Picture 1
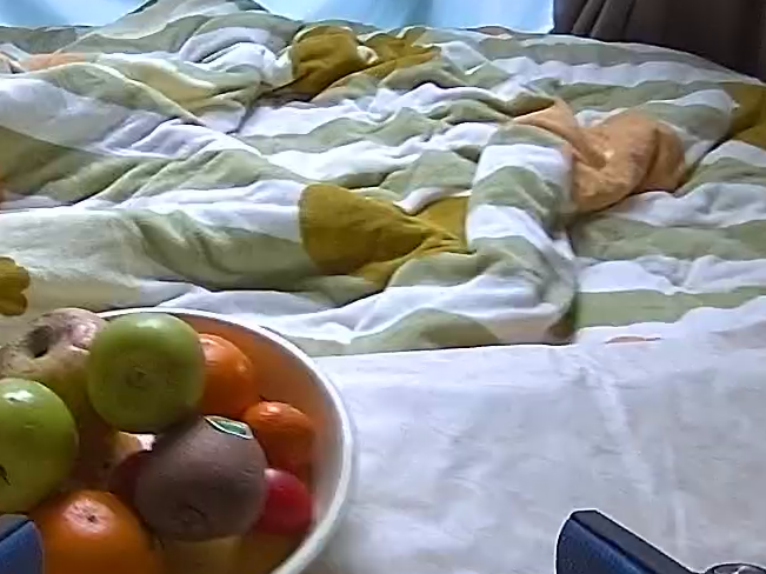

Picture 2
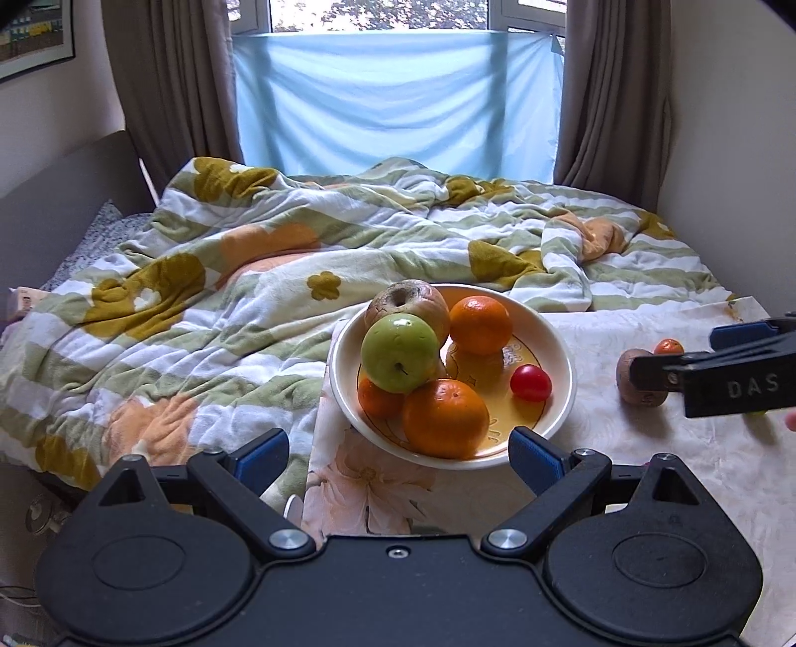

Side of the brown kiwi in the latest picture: right.
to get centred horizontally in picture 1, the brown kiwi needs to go right.
